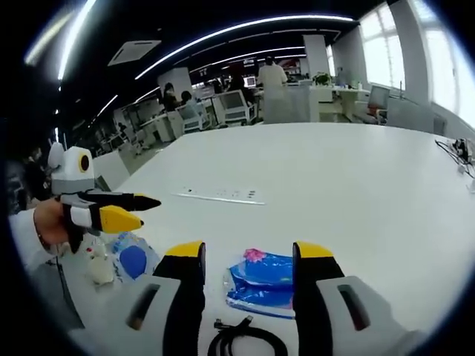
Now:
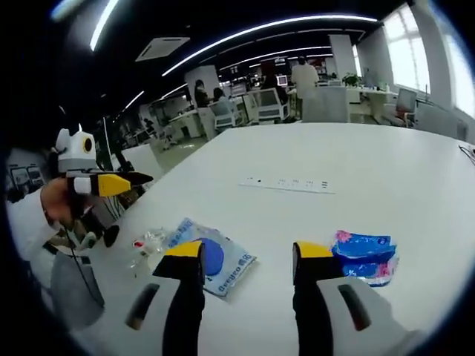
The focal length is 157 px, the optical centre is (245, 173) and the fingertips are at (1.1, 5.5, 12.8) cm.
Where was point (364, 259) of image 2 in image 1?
[265, 286]
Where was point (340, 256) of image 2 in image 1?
[240, 280]
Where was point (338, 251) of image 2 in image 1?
[242, 273]
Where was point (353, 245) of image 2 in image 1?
[264, 267]
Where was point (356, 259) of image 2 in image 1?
[257, 285]
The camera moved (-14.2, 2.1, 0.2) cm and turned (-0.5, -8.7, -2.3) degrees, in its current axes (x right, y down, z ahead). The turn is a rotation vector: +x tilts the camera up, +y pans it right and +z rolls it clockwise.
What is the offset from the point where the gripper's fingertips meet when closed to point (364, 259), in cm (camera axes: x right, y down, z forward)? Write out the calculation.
Same point in image 1: (265, 286)
Lens distortion: too large to triangulate
Estimated depth: about 17.6 cm
Right of the camera: about 19.8 cm
Down from the camera: about 14.4 cm
From the fingertips = (right, down, depth) - fingertips = (19.8, 14.4, 17.6) - (1.1, 5.5, 12.8) = (18.7, 8.9, 4.8) cm
Between the fingers? no
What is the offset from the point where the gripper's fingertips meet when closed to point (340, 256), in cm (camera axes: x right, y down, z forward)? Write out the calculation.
Same point in image 1: (240, 280)
Lens distortion: too large to triangulate
Estimated depth: about 19.8 cm
Right of the camera: about 15.7 cm
Down from the camera: about 13.9 cm
From the fingertips = (right, down, depth) - fingertips = (15.7, 13.9, 19.8) - (1.1, 5.5, 12.8) = (14.6, 8.4, 7.0) cm
Between the fingers? no
